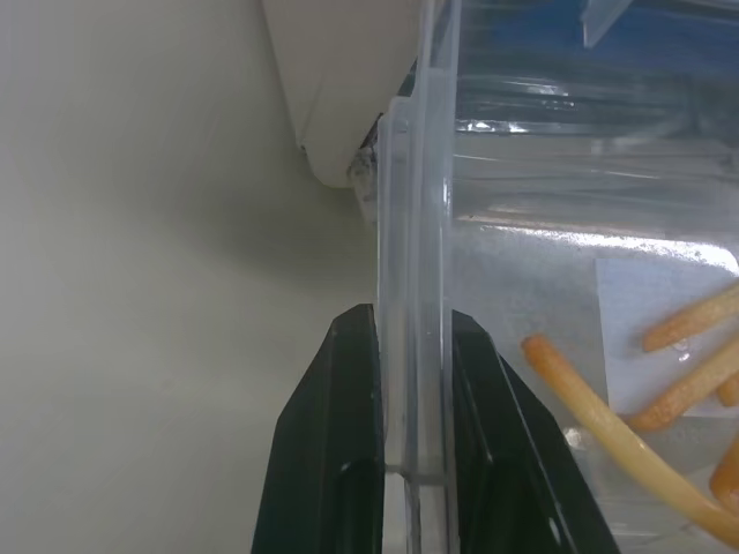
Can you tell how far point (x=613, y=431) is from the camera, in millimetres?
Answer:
121 millimetres
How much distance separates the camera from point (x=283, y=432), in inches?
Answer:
2.5 inches
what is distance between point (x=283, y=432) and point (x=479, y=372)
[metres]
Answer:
0.031 metres
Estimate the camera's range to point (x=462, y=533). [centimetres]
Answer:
6.5 centimetres
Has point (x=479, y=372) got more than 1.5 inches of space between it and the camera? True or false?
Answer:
true
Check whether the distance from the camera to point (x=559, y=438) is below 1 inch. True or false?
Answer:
false
